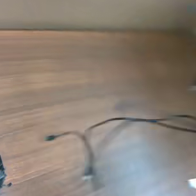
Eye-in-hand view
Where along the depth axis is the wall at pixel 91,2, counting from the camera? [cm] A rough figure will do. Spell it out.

fifty-eight centimetres

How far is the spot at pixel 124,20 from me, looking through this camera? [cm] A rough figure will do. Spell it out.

seventy-two centimetres

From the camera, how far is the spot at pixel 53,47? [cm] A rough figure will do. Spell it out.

sixty centimetres

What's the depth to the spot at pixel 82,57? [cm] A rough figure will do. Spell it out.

sixty-four centimetres

